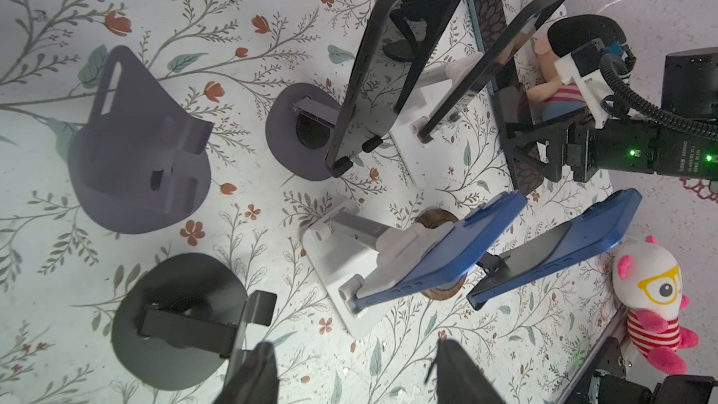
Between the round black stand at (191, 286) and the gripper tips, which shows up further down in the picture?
The gripper tips.
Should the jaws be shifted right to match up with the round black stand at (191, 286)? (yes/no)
No.
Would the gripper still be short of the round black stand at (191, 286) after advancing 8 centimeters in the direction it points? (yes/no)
Yes.
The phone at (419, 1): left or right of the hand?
Right.
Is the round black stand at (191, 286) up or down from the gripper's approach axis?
Down.
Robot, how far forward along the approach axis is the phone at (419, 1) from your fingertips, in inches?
Around 4.3 inches.
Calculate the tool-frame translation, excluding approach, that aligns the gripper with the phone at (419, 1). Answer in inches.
1.2 inches to the right, 3.4 inches up.
